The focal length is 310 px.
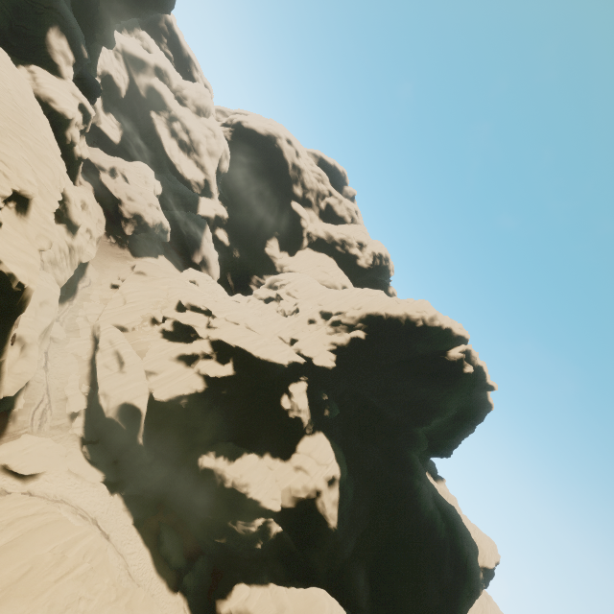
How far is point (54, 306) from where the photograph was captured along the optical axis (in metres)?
27.8

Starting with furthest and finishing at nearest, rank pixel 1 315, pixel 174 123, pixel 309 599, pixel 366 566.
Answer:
pixel 174 123, pixel 366 566, pixel 309 599, pixel 1 315

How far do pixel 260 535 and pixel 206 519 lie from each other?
554 centimetres

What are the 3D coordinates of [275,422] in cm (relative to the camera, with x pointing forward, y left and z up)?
(3750, 381, -1412)

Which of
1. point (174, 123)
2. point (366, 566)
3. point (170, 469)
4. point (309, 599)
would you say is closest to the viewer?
point (309, 599)

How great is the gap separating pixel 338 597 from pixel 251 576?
13.2m

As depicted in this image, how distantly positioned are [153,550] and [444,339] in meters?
40.9

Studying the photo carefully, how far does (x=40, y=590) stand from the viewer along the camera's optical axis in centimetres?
1291

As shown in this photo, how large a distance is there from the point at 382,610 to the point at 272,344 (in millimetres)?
34756

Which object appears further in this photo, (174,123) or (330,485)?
(174,123)

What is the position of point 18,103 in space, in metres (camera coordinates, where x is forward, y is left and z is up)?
(23.75, 22.30, 15.77)

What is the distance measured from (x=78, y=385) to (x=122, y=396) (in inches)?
186

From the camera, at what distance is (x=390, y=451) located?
47781 millimetres

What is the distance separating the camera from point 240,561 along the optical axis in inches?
1201

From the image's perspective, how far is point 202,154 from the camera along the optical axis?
251 ft

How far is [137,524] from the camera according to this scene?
29.4 m

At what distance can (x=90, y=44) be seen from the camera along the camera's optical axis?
4603 cm

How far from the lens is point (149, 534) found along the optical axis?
29.7m

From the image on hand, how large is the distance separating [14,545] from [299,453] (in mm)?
24607

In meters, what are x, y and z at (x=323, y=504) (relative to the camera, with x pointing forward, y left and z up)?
(33.97, -1.86, -21.81)

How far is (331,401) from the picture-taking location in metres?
41.2

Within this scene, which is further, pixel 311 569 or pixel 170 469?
pixel 311 569

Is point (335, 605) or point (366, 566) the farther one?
point (366, 566)
